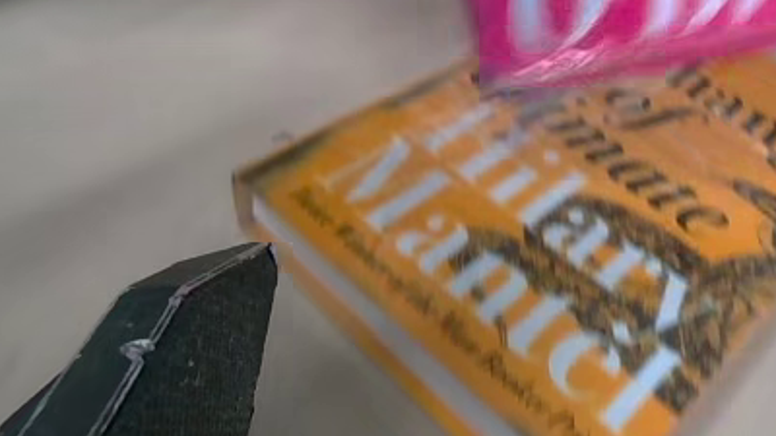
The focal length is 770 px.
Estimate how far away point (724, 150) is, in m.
0.30
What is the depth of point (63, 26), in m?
0.33
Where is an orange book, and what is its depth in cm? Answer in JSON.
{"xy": [559, 258], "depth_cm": 25.4}
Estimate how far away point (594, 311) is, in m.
0.24
